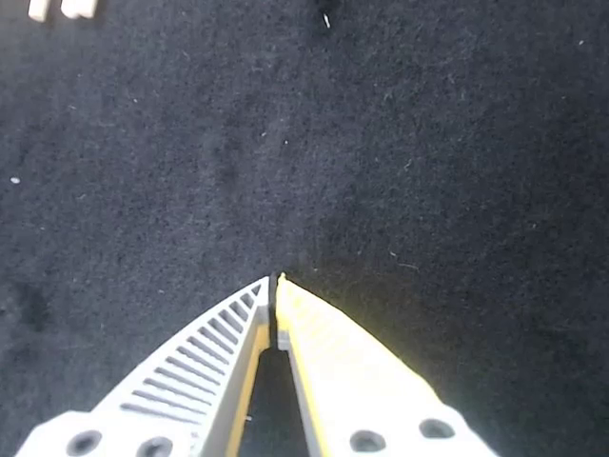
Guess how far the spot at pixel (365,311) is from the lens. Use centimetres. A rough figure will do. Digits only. 14
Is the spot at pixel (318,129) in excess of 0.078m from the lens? yes
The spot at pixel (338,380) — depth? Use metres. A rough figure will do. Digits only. 0.08
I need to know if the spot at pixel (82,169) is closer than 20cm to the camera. yes
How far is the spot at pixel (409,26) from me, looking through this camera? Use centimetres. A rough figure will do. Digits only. 14
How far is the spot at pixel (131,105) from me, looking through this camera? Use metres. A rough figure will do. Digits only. 0.14
